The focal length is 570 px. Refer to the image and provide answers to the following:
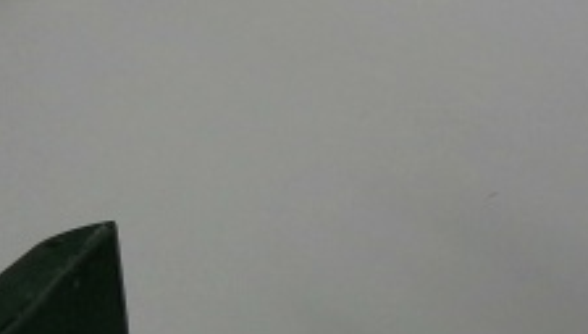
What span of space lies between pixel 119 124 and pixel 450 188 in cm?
16.6

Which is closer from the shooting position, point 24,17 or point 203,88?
point 203,88

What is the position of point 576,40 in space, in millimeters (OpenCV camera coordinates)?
(156, -69, 313)

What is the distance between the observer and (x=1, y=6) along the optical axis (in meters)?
0.393

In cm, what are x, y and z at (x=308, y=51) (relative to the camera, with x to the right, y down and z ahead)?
(0.9, -6.4, 32.7)

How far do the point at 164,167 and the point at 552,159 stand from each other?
0.177 m

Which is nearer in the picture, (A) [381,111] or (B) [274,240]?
(B) [274,240]

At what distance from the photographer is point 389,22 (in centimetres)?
34.1

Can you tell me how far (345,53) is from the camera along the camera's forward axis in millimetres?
321

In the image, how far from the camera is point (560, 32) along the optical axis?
319 millimetres

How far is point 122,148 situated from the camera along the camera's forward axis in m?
0.281

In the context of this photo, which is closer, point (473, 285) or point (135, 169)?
point (473, 285)

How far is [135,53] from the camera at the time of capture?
0.340m

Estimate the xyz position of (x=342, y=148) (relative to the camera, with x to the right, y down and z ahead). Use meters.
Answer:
(0.023, -0.008, 0.267)

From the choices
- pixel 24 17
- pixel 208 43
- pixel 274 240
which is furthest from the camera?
pixel 24 17

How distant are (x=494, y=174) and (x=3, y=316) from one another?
21.8cm

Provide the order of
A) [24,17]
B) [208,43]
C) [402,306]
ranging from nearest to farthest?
[402,306] → [208,43] → [24,17]

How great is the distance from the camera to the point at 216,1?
0.375 metres

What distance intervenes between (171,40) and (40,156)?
0.350 feet

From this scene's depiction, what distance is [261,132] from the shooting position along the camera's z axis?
11.03 inches

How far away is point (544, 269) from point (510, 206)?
0.107ft

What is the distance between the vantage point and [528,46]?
0.314 meters

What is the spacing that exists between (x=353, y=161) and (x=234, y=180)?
54 mm
